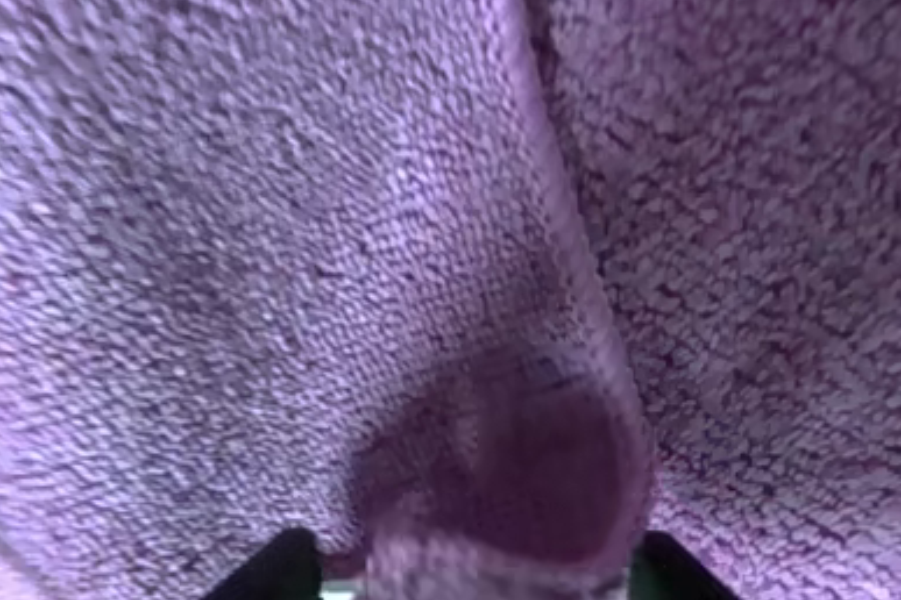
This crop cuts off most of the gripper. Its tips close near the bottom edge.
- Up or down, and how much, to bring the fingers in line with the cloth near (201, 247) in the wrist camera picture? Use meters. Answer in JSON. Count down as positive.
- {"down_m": -0.034}
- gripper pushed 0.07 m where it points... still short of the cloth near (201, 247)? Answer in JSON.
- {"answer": false}
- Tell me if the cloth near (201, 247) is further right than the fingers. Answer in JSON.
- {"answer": false}
